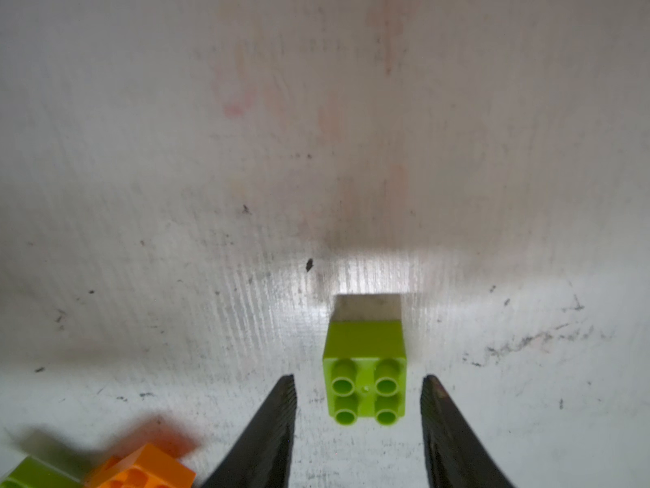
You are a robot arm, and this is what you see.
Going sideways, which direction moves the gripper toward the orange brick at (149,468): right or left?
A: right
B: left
B
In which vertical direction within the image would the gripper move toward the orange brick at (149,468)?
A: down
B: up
A
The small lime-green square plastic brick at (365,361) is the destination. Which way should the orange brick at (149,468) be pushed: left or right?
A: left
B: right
B
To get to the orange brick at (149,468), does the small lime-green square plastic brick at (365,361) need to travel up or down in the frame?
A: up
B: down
B
